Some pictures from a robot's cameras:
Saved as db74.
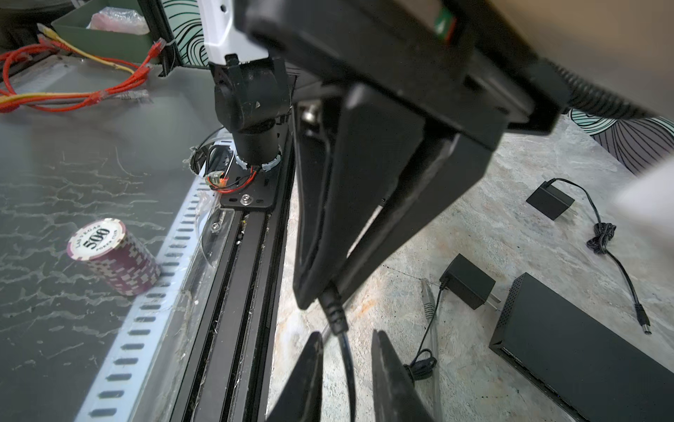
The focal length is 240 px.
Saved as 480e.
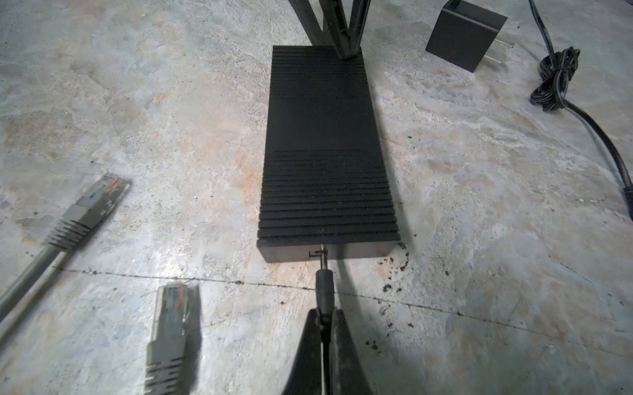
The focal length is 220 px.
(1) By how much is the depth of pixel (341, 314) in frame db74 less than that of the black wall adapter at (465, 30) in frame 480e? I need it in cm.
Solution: 10.1
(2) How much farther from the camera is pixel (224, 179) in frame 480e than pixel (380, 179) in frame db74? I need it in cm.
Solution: 8.0
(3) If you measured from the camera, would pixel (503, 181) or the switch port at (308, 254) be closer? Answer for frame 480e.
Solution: switch port at (308, 254)
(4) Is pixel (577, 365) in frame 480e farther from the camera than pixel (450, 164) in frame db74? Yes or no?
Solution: Yes
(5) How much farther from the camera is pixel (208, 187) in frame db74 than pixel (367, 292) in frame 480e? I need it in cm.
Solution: 22.3
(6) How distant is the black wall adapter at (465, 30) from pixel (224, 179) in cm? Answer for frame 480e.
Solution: 22.1
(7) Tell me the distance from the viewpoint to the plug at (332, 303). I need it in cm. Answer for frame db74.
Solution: 8.7
